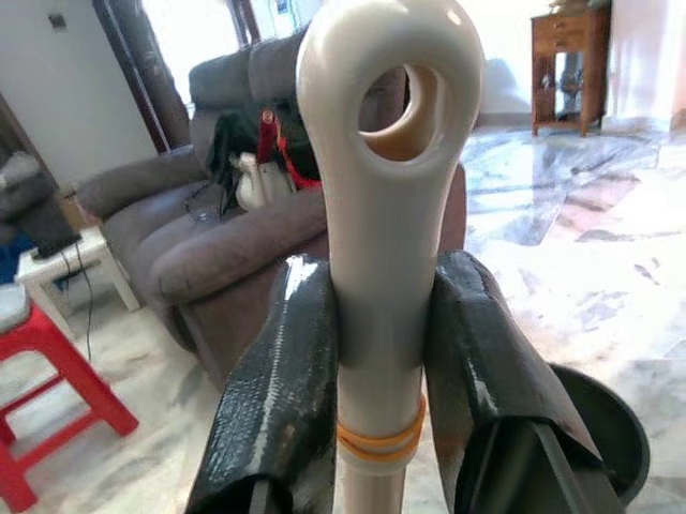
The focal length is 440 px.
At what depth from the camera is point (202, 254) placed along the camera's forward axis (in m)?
0.875

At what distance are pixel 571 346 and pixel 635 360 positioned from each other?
0.451 ft

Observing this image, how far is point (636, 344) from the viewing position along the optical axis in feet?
3.512

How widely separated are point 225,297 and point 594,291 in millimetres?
1049

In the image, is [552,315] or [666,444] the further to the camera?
[552,315]

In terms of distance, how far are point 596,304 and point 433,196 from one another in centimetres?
135.3

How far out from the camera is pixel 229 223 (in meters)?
0.976

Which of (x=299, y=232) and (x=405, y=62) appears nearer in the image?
(x=405, y=62)

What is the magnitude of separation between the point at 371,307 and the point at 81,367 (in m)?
1.278

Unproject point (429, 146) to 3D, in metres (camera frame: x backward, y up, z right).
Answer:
(-0.072, 0.018, 0.014)

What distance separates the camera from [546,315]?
1240 mm

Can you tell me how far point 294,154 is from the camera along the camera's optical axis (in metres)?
1.067

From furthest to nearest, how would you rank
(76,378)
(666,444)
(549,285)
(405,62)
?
(549,285) > (76,378) > (666,444) > (405,62)

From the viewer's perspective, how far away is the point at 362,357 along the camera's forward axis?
0.295ft

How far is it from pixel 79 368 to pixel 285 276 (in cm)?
125.7

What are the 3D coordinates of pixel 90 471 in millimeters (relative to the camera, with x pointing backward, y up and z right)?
(-1143, -564, -664)

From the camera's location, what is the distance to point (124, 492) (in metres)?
1.052

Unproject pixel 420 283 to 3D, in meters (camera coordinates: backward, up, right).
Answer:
(-0.079, -0.005, 0.014)

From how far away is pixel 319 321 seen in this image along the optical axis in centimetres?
7.4

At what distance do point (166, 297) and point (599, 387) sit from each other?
2.557 ft

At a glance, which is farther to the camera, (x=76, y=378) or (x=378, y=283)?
(x=76, y=378)

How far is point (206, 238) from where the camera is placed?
0.925m

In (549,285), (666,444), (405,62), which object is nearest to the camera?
(405,62)
